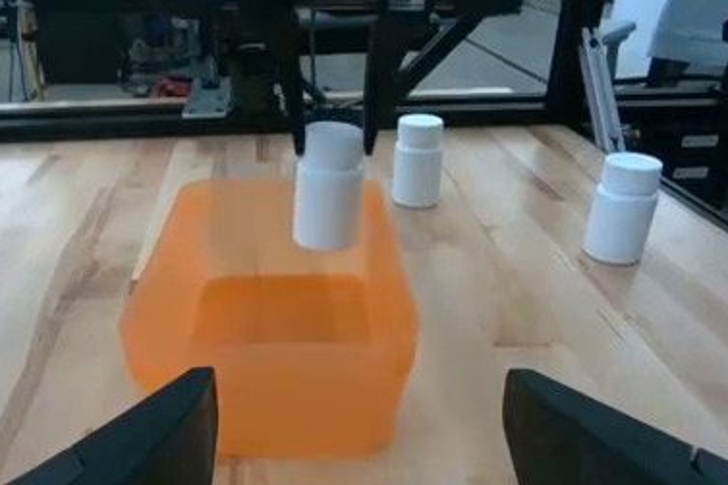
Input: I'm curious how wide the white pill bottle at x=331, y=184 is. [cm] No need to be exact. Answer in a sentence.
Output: The physical width of the white pill bottle at x=331, y=184 comes out to 4 cm.
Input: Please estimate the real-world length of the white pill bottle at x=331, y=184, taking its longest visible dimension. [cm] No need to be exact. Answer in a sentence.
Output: Taking its longest dimension, the white pill bottle at x=331, y=184 measures about 7 cm.
